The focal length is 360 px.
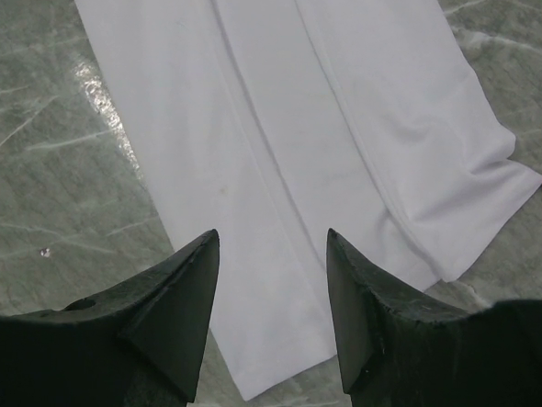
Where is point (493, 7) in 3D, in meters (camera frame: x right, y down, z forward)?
(0.166, -0.146, 0.257)

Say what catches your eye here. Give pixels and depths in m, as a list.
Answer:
- white t-shirt (286, 115): 0.269 m

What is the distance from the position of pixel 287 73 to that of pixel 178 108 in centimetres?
8.6

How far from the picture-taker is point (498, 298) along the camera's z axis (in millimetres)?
254

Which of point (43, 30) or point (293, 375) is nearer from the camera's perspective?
point (293, 375)

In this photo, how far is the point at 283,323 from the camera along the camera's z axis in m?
0.266

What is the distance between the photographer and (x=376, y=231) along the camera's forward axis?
0.858 feet

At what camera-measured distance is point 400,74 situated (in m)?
0.262

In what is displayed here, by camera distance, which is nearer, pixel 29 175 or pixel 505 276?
pixel 505 276

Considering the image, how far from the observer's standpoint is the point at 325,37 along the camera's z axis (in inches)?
10.53

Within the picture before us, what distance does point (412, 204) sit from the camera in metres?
0.260

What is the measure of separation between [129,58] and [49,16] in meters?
0.076

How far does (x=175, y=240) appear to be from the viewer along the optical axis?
274 millimetres

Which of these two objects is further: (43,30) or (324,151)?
(43,30)

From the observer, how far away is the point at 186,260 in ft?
0.360

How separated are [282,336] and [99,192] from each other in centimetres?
17.6

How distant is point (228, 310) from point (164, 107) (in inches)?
6.30

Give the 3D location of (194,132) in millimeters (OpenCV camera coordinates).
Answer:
(-58, -54, 274)
